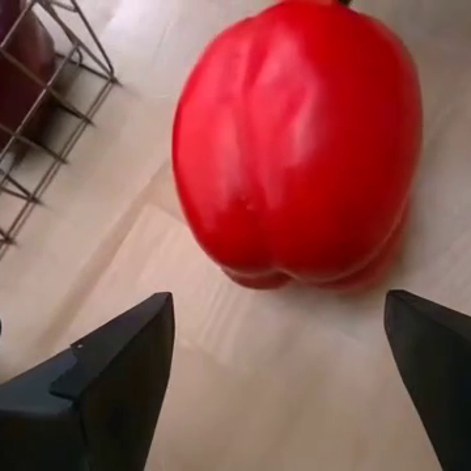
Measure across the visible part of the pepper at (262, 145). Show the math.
True span ≈ 7.0 cm
Edge pixels: (172, 145), (420, 145)
Span in the image = 420 − 172 = 248 px
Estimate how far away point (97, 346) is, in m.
0.07
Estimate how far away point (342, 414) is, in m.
0.15
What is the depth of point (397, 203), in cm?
11.2
